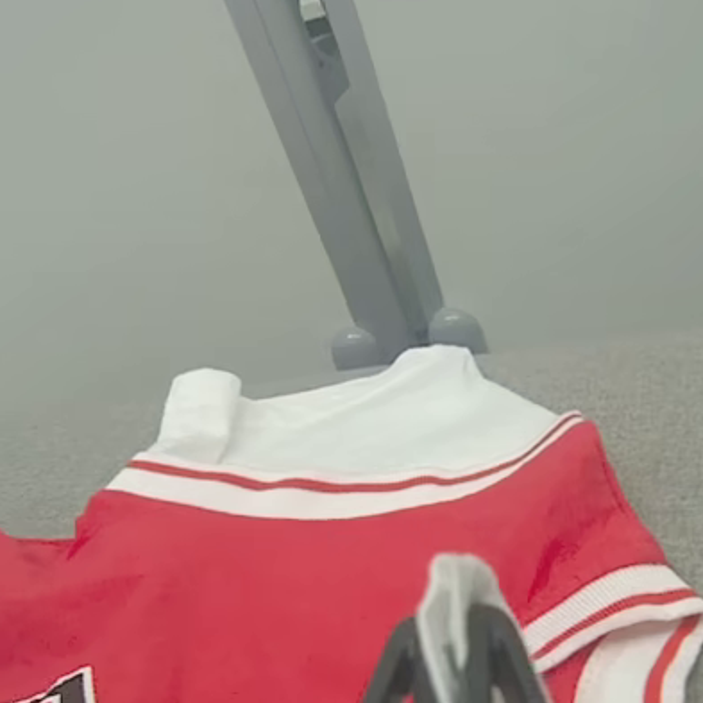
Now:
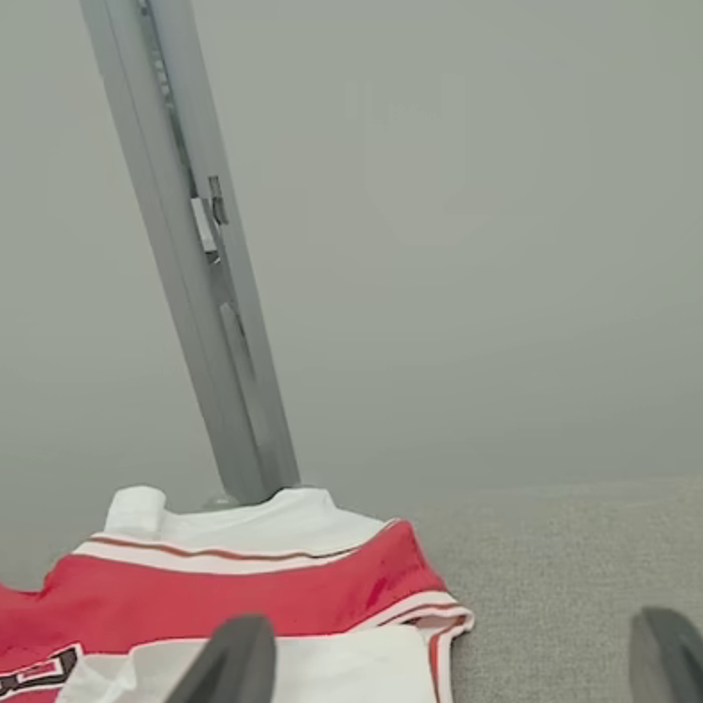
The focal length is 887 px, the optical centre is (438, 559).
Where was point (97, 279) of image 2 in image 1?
[168, 58]
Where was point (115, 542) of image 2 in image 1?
[161, 469]
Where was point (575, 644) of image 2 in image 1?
out of view
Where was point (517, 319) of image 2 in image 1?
out of view
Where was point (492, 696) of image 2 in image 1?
out of view
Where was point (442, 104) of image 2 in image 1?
out of view
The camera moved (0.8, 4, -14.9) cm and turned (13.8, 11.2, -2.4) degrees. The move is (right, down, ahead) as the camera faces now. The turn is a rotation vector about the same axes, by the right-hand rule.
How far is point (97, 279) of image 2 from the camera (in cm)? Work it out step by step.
Same point in image 1: (168, 58)
Lens distortion: small
Without the rotation = (168, 58) rotated by (-13.8, -11.2, 2.4) degrees = (20, 271)
Shift in x = 20 - 97 = -77 px
Pixels from centre = 20 - 438 = -418 px
Depth = (focal length × move right - pixels from centre × move ahead) / shift = (887 × 0.8 - (-418) × (-14.9)) / (-77) = (709.6 - 6228.2) / (-77) = -5518.6 / (-77) = 71.7 cm
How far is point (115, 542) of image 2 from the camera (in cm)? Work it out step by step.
Same point in image 1: (161, 469)
Lens distortion: small
Without the rotation = (161, 469) rotated by (-13.8, -11.2, 2.4) degrees = (-47, 669)
Shift in x = -47 - 115 = -162 px
Pixels from centre = -47 - 438 = -485 px
Depth = (focal length × move right - pixels from centre × move ahead) / shift = (887 × 0.8 - (-485) × (-14.9)) / (-162) = (709.6 - 7226.5) / (-162) = -6516.9 / (-162) = 40.2 cm
